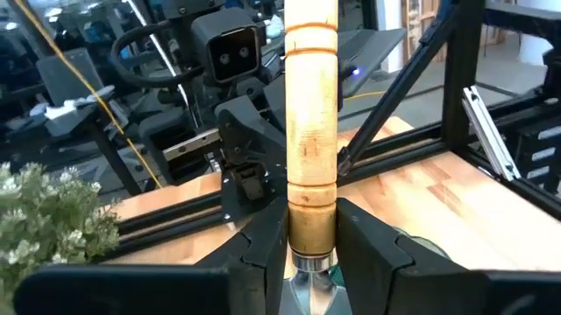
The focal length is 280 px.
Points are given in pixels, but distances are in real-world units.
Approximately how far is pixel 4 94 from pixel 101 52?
988 millimetres

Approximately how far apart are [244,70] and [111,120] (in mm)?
2150

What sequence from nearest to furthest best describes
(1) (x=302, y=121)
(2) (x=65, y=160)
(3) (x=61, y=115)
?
(1) (x=302, y=121)
(3) (x=61, y=115)
(2) (x=65, y=160)

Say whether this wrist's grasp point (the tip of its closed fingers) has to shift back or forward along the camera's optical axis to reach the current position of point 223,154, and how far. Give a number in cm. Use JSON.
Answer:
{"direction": "forward", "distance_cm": 14.5}

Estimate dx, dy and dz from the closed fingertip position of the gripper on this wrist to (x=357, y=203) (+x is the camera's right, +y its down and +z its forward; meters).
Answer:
(0.109, 0.050, 0.344)

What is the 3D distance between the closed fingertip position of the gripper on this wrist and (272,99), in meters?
0.152

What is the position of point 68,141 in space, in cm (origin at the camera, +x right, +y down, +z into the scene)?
(-118.4, -10.4, 155.0)

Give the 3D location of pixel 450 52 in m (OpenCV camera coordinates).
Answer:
(0.255, -0.164, 0.428)

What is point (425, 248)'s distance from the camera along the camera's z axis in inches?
2.59

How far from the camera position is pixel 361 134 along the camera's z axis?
462 millimetres

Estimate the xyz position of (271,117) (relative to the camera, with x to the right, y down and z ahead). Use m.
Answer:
(-0.010, -0.035, 0.235)

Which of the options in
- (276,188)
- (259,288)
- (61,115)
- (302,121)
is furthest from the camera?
(61,115)

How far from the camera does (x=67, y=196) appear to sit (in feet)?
1.092

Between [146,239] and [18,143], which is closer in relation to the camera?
[146,239]

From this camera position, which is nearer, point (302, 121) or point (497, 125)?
point (302, 121)

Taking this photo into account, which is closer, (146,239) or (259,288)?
(259,288)

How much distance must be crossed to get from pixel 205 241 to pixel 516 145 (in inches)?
23.18

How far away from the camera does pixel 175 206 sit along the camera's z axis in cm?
53.1

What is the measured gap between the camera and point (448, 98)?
473 mm

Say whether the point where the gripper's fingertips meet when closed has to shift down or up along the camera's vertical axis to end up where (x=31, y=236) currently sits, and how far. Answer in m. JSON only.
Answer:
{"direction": "down", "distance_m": 0.060}

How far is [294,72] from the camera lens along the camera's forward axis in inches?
3.58

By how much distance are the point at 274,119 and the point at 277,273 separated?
0.170 m

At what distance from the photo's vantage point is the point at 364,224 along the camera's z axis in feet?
0.262

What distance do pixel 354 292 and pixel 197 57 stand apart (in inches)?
8.97

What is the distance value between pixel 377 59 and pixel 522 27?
33.4 centimetres

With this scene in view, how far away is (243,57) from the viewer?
0.236m

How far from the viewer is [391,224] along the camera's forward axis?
15.84 inches
